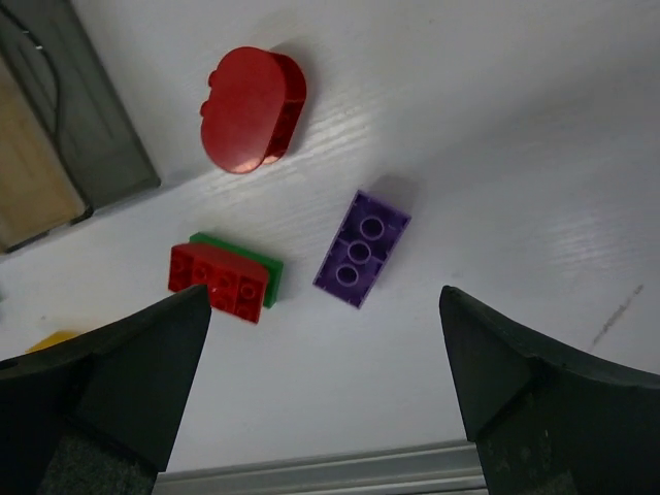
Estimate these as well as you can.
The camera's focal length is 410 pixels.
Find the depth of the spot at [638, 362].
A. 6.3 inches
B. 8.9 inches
B
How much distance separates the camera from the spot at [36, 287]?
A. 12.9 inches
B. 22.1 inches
A
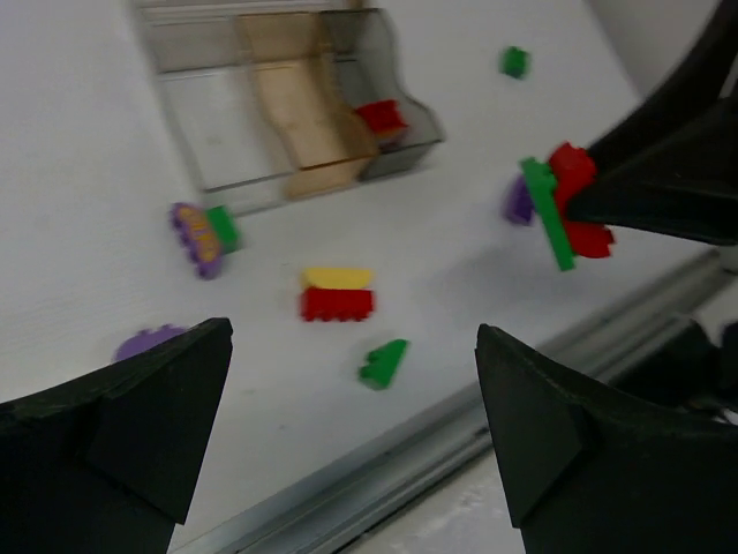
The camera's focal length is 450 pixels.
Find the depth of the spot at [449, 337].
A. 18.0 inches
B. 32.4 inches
A
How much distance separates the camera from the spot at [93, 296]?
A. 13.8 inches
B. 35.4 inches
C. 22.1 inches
A
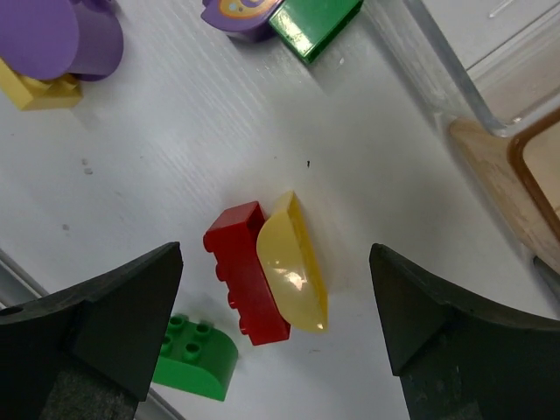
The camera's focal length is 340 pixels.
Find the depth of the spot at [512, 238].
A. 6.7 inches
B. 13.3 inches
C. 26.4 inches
A
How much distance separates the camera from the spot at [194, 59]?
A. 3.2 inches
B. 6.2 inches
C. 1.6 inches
B
